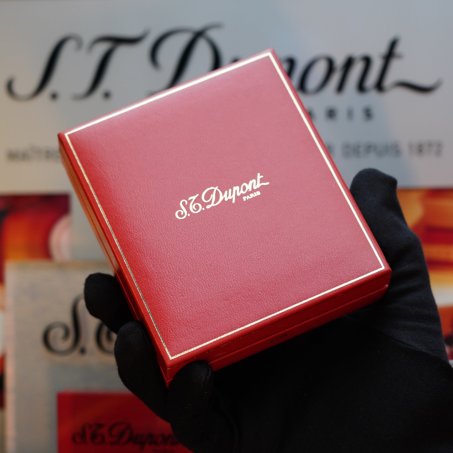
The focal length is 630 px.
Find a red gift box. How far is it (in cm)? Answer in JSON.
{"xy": [223, 215], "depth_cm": 26.2}
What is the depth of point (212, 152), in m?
0.269
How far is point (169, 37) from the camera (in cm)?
37.0
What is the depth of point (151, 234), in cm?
26.0
